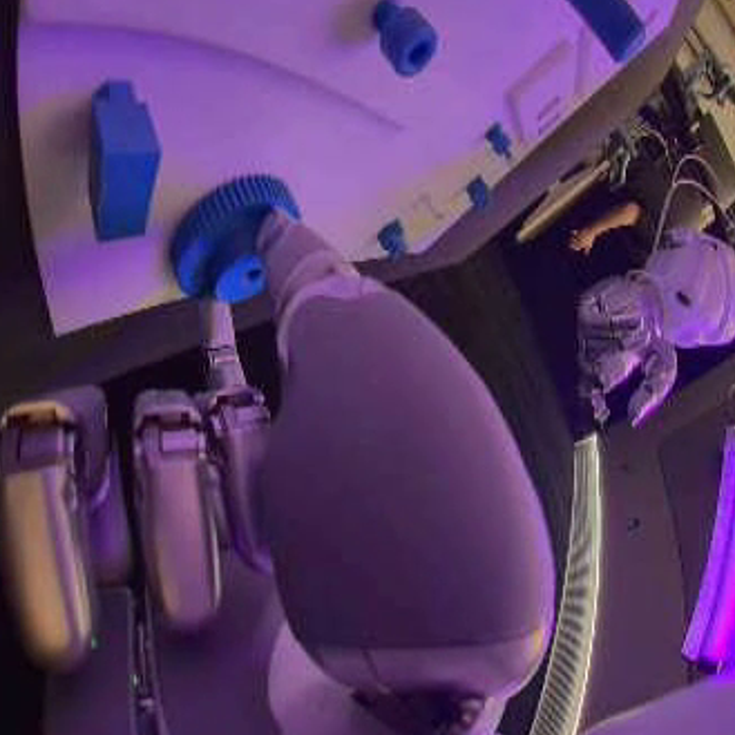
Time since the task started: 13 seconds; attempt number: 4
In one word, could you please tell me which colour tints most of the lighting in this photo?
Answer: Purple
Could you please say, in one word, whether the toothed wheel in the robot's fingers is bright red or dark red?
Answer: Blue
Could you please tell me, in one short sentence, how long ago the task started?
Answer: The task started 13 seconds ago.
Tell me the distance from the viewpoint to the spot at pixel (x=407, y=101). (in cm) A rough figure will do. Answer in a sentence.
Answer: The spot at pixel (x=407, y=101) is at a depth of 12 cm.
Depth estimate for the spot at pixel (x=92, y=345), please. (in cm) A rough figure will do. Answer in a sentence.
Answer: Relative to the camera, the spot at pixel (x=92, y=345) sits at a depth of 12 cm.
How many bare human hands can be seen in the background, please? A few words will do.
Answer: One hand
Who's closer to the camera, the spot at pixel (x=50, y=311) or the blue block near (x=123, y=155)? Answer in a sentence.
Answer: Of the spot at pixel (x=50, y=311) and the blue block near (x=123, y=155), the shallower in depth is the blue block near (x=123, y=155).
